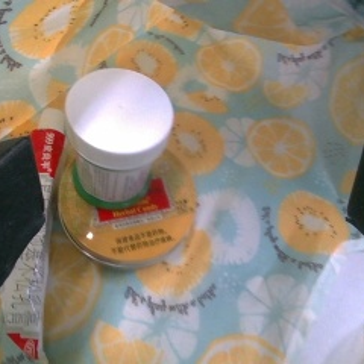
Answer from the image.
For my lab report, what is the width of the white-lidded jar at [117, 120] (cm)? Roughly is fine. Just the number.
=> 4
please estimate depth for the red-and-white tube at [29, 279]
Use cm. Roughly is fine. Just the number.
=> 15
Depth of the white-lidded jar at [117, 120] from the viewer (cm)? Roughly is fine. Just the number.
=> 12
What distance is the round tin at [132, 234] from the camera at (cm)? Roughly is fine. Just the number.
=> 16
